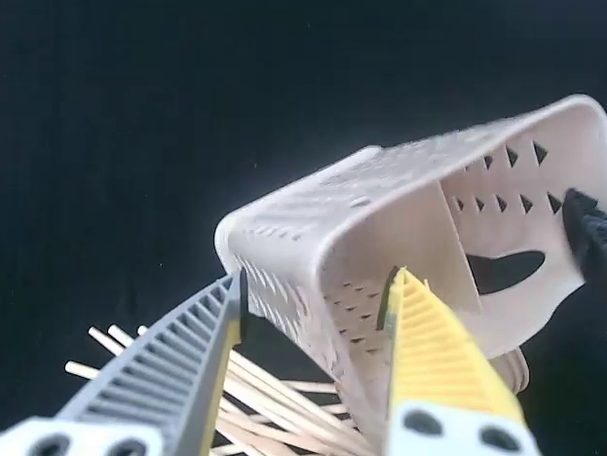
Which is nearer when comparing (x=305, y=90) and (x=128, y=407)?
(x=128, y=407)

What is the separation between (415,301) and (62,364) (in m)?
0.252

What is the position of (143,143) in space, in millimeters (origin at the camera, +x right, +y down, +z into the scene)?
(-125, -66, 343)

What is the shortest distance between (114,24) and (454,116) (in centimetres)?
30.6

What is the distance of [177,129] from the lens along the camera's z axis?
35.2cm

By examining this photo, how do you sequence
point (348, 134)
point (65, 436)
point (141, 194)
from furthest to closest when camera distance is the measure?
1. point (348, 134)
2. point (141, 194)
3. point (65, 436)

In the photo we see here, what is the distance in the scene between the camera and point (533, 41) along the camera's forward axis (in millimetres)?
427

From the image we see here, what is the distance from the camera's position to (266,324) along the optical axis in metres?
0.303

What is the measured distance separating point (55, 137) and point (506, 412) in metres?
0.354

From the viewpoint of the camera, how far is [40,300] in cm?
29.2

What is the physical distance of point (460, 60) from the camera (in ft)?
1.346

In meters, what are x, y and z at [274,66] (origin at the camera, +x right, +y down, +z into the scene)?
(-0.026, -0.141, 0.385)

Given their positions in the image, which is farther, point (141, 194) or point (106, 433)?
point (141, 194)

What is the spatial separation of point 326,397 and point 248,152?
0.191 meters

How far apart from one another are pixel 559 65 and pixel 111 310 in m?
0.442

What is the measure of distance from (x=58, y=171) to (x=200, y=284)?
0.137 m

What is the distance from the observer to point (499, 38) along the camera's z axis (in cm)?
42.4

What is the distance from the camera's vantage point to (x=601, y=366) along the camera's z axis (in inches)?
12.91

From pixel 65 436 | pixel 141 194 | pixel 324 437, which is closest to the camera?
pixel 65 436

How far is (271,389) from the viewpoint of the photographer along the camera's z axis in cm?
28.6

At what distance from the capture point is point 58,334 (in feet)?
0.941

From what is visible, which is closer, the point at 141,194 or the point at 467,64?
the point at 141,194

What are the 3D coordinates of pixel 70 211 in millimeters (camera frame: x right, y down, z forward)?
(-167, -12, 315)
